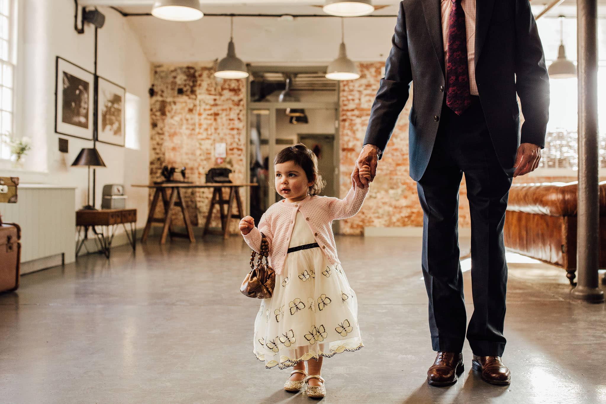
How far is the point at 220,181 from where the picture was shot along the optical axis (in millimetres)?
8055

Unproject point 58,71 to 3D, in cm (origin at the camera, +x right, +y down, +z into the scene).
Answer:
(-285, -151, 556)

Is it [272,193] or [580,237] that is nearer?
[580,237]

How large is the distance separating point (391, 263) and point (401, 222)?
3778mm

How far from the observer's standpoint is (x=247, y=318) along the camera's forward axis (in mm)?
2812

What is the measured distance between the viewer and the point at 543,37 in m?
8.55

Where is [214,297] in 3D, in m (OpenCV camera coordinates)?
(-0.63, 0.68, 3.39)

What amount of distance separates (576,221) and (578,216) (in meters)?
0.38

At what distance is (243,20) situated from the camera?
26.8ft

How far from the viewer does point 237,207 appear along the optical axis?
880cm

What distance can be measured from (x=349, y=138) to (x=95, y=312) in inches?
258

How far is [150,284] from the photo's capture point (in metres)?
3.88

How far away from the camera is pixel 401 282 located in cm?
399

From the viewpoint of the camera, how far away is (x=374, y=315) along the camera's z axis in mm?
2902

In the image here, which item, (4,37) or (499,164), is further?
(4,37)

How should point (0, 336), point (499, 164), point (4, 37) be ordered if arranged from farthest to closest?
point (4, 37) > point (0, 336) > point (499, 164)

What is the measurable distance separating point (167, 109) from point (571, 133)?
24.7 ft

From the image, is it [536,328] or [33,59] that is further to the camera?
[33,59]

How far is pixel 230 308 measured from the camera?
307cm

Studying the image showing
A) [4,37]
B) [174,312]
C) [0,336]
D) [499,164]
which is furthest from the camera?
[4,37]

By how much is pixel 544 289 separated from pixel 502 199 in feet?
7.32

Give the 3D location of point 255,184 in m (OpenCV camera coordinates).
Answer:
(-0.80, -0.29, 7.95)

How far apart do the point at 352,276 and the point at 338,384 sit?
2.53 meters
